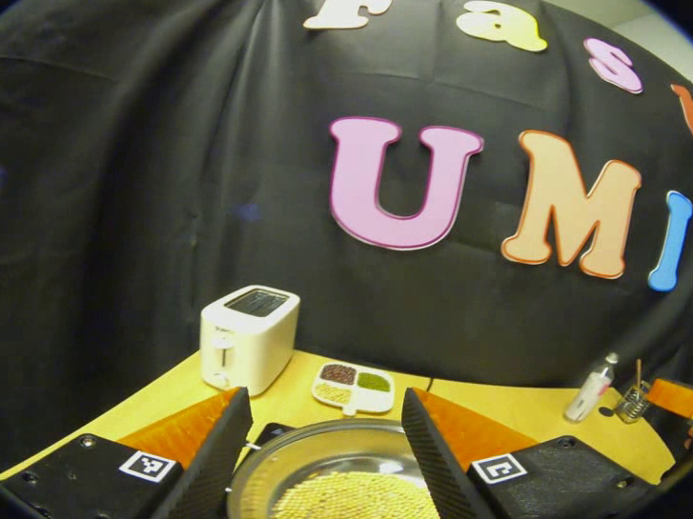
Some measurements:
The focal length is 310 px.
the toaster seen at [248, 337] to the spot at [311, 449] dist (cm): 21.9
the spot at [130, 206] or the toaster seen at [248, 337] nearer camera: toaster seen at [248, 337]
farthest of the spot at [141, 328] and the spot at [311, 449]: spot at [141, 328]
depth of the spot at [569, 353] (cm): 55.6
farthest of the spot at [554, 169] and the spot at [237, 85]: spot at [237, 85]
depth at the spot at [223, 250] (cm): 64.8
